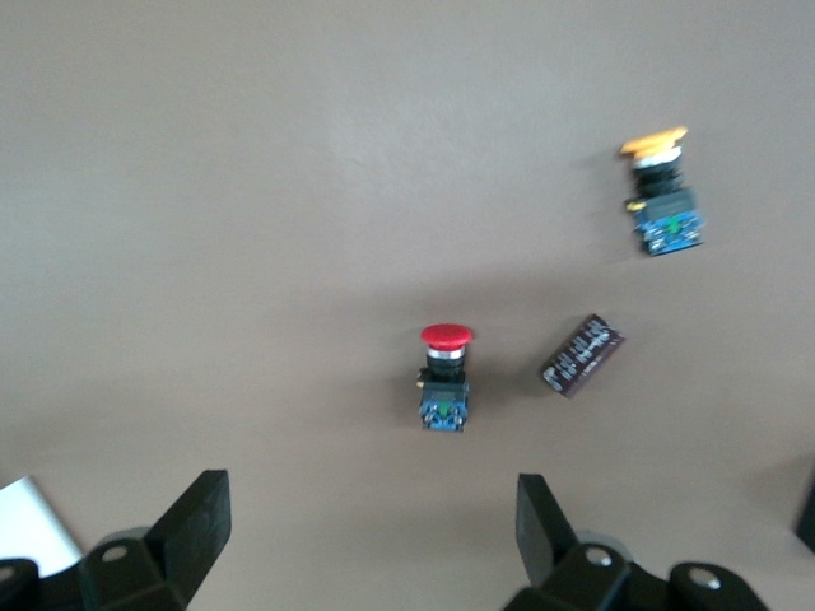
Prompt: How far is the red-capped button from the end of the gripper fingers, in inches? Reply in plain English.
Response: The gap from the gripper tips to the red-capped button is around 8.3 inches.

